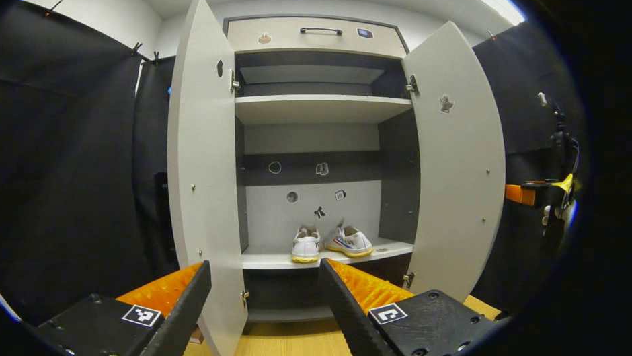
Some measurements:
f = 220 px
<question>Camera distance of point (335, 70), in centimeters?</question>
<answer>57.4 centimeters</answer>
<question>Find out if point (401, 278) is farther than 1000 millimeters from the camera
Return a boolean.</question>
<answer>false</answer>
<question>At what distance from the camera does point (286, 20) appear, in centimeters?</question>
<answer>41.1 centimeters</answer>
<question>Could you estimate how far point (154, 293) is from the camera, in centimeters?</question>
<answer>7.4 centimeters</answer>
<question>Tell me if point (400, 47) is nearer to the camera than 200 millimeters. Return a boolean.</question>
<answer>false</answer>
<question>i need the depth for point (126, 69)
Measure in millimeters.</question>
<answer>556 millimeters</answer>
